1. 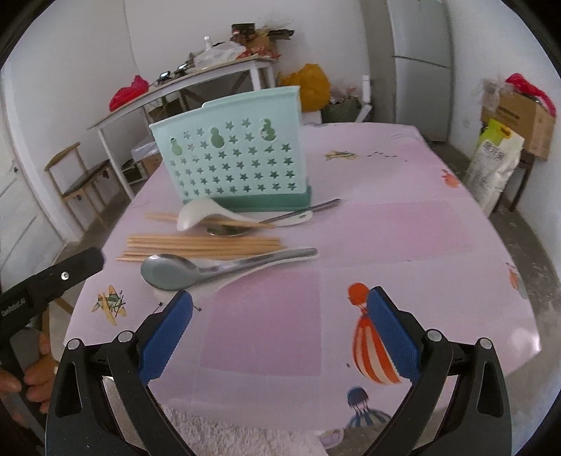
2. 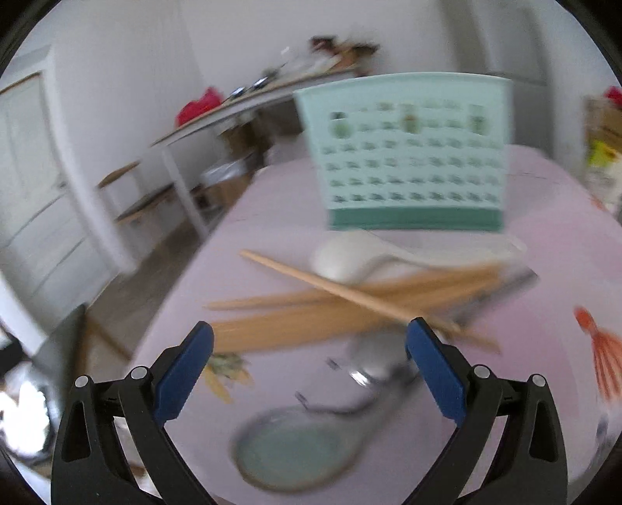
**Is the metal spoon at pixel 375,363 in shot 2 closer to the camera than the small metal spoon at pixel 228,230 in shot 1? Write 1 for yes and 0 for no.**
1

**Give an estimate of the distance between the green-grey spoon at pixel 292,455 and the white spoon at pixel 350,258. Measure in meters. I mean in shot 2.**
~0.126 m

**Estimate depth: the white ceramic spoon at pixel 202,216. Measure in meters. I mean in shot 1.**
~0.242 m

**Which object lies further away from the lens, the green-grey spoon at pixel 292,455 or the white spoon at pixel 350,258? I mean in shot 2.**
the white spoon

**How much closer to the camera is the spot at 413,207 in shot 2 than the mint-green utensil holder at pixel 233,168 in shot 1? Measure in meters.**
0.046 m

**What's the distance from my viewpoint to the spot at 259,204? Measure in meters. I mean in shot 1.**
~0.267 m

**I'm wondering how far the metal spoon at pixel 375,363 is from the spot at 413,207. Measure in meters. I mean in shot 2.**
~0.136 m

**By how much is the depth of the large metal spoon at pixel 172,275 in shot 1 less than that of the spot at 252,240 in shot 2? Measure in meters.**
0.076 m

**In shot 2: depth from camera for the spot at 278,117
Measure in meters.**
~1.674 m

